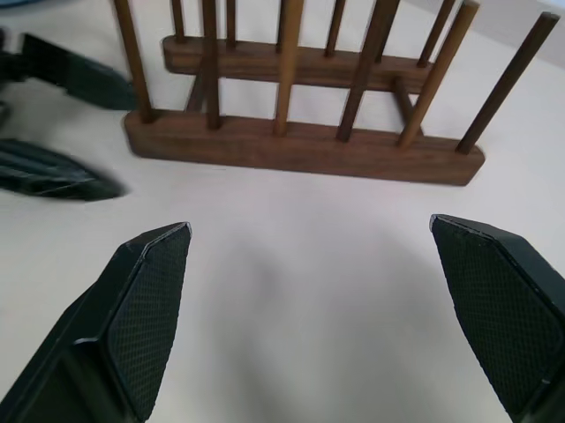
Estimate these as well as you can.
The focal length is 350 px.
Prompt: Give the depth of point x=154, y=121 relative to the camera.
Response: 196 millimeters

Prompt: Which is farther from the spot the photo was taken from, point x=512, y=256 or point x=204, y=399?
Response: Point x=204, y=399

Prompt: If I'm looking through this camera, how far away is point x=33, y=59?
Response: 197 millimeters

Prompt: From the camera, how far is point x=550, y=361?
Response: 60 millimeters

Prompt: In terms of depth, which comes first from the camera: point x=300, y=407 or point x=339, y=155?
Response: Point x=300, y=407

